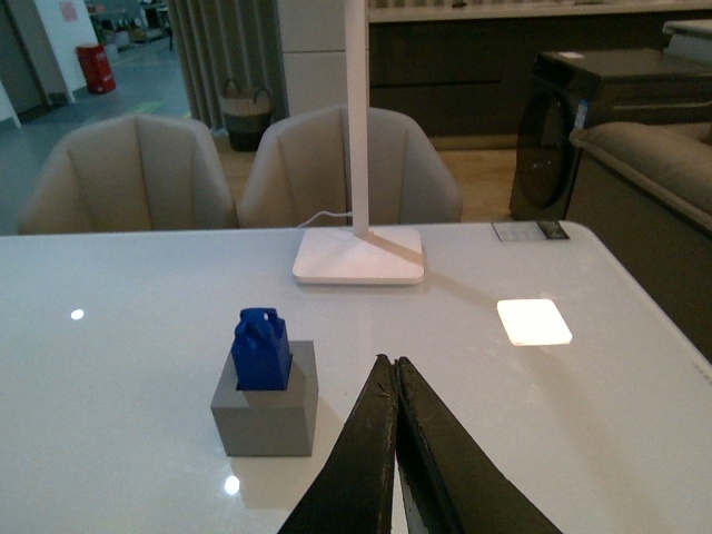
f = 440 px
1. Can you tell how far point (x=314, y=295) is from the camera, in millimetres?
707 mm
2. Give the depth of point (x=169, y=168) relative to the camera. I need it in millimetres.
992 mm
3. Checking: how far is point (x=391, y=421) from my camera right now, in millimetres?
78 mm
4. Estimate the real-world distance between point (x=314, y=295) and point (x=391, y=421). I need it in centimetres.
63.3 cm
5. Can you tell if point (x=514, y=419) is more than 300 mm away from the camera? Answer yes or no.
yes
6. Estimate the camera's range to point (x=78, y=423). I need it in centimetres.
49.4 cm
